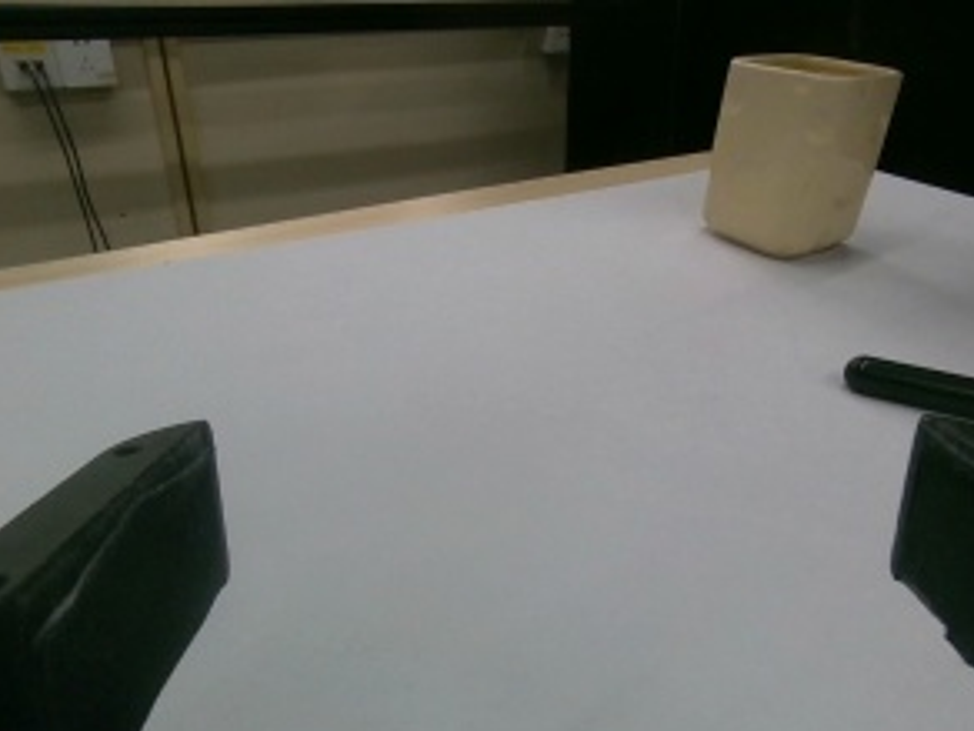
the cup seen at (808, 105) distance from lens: 404 millimetres
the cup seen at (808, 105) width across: 94 millimetres
